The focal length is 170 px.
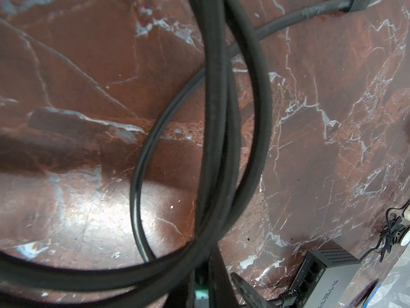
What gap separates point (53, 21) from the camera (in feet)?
0.226

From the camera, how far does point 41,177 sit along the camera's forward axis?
8.4 cm

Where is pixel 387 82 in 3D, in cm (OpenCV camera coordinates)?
(18.6, -6.8, 18.0)

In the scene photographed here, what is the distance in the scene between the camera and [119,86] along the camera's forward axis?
85 millimetres

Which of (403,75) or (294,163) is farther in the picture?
(403,75)

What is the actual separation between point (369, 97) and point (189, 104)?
189 millimetres

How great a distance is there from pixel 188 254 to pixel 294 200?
147 millimetres

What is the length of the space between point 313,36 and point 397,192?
332 millimetres

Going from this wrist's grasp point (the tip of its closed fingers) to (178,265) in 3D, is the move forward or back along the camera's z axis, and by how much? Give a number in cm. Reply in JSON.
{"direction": "back", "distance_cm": 2.4}

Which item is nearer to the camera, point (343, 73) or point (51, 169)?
point (51, 169)

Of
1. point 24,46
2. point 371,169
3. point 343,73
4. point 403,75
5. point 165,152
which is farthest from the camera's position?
point 371,169

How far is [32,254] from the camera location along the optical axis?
3.67 inches

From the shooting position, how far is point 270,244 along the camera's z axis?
0.186 m

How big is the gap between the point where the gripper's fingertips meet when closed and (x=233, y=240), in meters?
0.075

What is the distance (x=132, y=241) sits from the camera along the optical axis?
0.380ft

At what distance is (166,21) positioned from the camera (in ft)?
0.279

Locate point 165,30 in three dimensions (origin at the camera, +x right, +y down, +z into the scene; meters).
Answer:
(-0.020, -0.058, 0.086)

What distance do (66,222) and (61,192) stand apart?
18 mm

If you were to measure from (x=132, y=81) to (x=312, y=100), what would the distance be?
0.451ft

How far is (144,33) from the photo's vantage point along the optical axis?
0.083m

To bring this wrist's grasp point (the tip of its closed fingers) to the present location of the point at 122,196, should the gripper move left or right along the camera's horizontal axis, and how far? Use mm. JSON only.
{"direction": "left", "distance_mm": 48}

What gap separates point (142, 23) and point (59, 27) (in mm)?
34

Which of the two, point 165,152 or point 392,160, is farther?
point 392,160

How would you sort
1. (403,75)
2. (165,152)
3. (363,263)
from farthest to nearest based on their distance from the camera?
(363,263), (403,75), (165,152)

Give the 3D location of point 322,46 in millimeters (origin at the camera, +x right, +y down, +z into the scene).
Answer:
(88, -75, 130)

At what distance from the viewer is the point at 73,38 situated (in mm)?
73

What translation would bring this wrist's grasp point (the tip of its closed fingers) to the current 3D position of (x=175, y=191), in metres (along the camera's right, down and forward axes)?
(-0.018, -0.027, 0.023)
